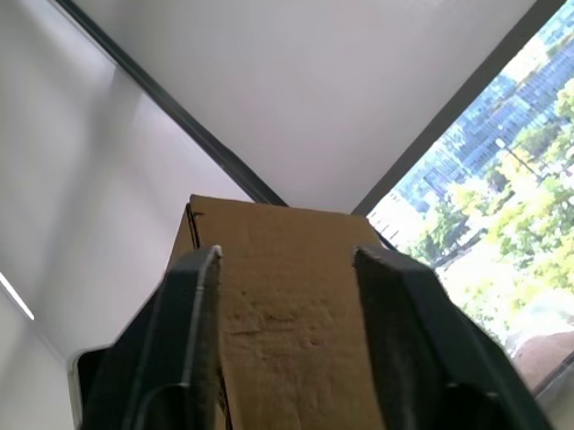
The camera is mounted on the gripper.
### Give a pixel on the cardboard, and its distance along the optical axis in inches.
column 291, row 341, 4.4 in

